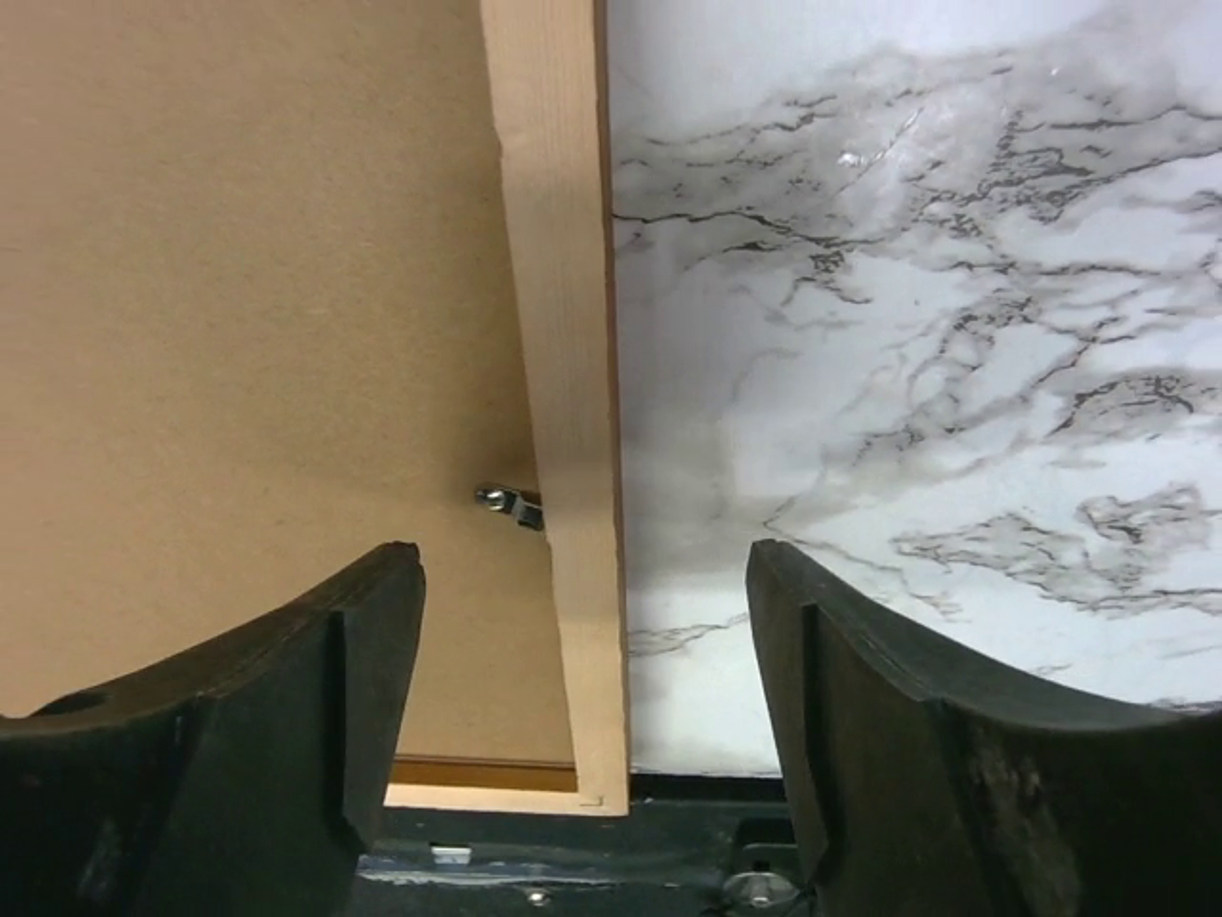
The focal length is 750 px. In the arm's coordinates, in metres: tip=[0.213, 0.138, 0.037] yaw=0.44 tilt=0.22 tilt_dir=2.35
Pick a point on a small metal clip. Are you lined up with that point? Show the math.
Small metal clip: pixel (499, 497)
Where the gripper would land: (590, 525)
Offset right in the picture ≈ -0.022 m
Offset up in the picture ≈ -0.002 m
Picture right, in the arm's axes = (cos(yaw), sin(yaw)) = (cos(0.44), sin(0.44)) = (0.905, 0.426)
Picture up, in the arm's axes = (-sin(yaw), cos(yaw)) = (-0.426, 0.905)
Move = offset right × picture right + offset up × picture up = -0.022 × (0.905, 0.426) + (-0.002) × (-0.426, 0.905) = (-0.019, -0.011) m
Target = tip + move = (0.213, 0.138) + (-0.019, -0.011) = (0.194, 0.127) m
Distance to move = √((-0.019)² + (-0.011)²) = 0.022 m
Lined up (within 0.02 m)? 0.022 ≥ 0.02, so no
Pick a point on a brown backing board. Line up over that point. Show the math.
Brown backing board: pixel (260, 358)
Where the gripper would land: (590, 525)
Offset right in the picture ≈ -0.068 m
Offset up in the picture ≈ 0.032 m
Picture right, in the arm's axes = (cos(yaw), sin(yaw)) = (cos(0.44), sin(0.44)) = (0.905, 0.426)
Picture up, in the arm's axes = (-sin(yaw), cos(yaw)) = (-0.426, 0.905)
Move = offset right × picture right + offset up × picture up = -0.068 × (0.905, 0.426) + 0.032 × (-0.426, 0.905) = (-0.075, 0.000) m
Target = tip + move = (0.213, 0.138) + (-0.075, 0.000) = (0.138, 0.138) m
Distance to move = √((-0.075)² + 0.000²) = 0.075 m
Lined up before moving (within 0.02 m)? 0.075 ≥ 0.02, so no
